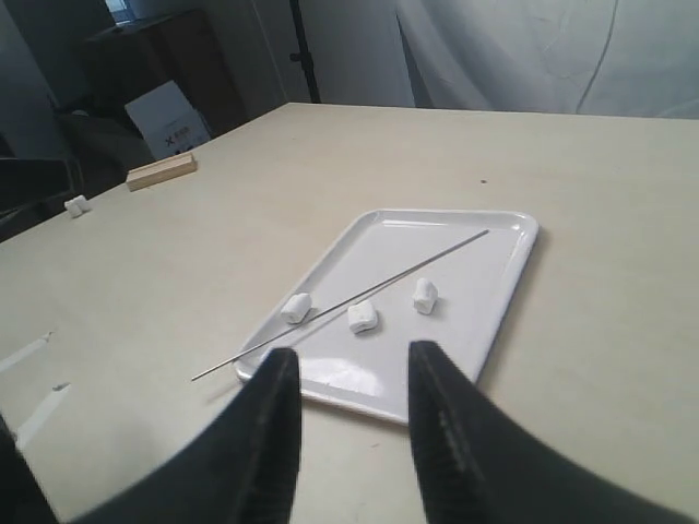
<question>Between the spot at [370, 55] and the spot at [628, 376], which is further from where the shot was taken? Reply in plain English.</question>
<answer>The spot at [370, 55] is the farther one.</answer>
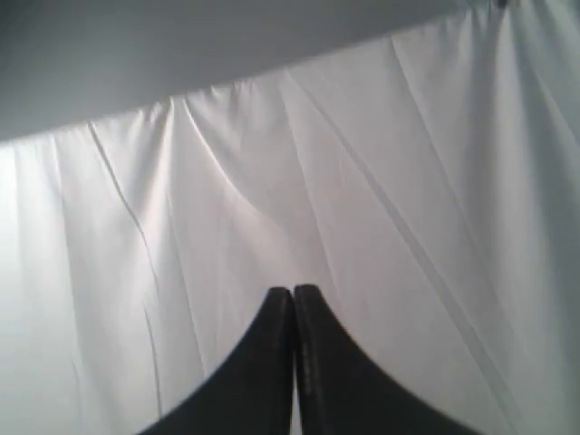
<question>Between the spot at [337, 145] and the spot at [229, 362], which is further from where the shot was taken? Reply in plain English.</question>
<answer>The spot at [337, 145] is the farther one.</answer>
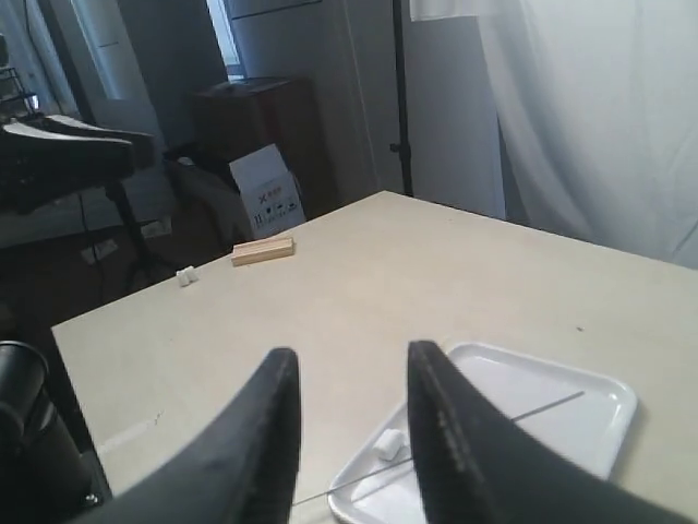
<question>Between the spot at [472, 242] and the spot at [476, 152], which is further from where the shot was taken? Reply in plain English.</question>
<answer>The spot at [476, 152] is the farther one.</answer>
